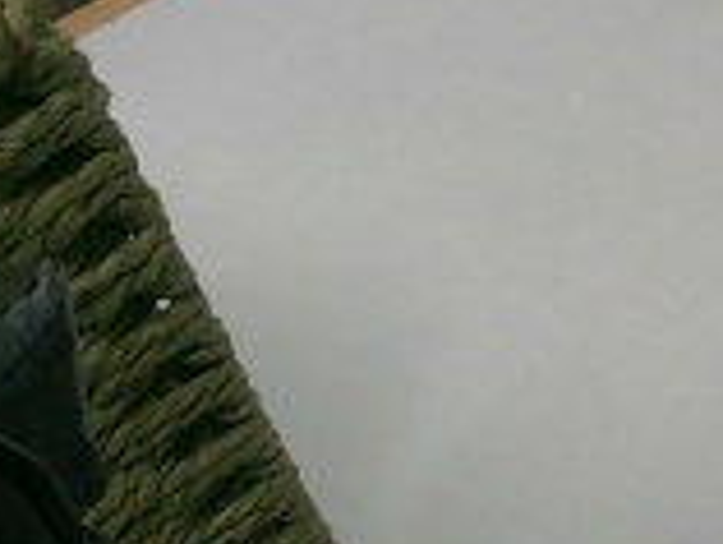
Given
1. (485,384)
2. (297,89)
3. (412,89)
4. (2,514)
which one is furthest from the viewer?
(297,89)

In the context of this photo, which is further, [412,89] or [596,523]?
[412,89]

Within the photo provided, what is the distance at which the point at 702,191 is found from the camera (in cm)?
25.4

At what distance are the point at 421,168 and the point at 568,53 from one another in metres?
0.074

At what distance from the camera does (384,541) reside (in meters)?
0.194

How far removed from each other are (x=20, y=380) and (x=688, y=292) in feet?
0.571

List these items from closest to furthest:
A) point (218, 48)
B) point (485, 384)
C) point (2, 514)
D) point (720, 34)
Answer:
point (2, 514) → point (485, 384) → point (720, 34) → point (218, 48)

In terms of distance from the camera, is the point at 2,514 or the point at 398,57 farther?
the point at 398,57

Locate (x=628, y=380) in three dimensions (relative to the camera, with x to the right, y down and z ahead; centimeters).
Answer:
(5.7, 2.3, 20.9)

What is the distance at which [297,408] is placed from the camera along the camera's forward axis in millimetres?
232

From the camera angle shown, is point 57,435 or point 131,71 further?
point 131,71

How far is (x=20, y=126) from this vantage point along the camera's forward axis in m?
0.116

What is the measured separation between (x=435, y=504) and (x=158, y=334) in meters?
0.083

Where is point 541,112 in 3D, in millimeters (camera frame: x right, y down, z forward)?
(56, -48, 307)

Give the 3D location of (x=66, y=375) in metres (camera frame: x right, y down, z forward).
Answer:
(-0.026, 0.009, 0.091)

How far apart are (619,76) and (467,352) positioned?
0.127 metres

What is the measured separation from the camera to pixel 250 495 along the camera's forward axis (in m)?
0.158

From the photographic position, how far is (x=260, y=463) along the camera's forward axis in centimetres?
15.7

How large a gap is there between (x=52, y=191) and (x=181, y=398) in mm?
37

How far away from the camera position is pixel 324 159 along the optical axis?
0.321m

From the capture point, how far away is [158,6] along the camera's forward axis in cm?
47.4

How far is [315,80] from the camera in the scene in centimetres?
37.0

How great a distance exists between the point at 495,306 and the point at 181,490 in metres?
0.112
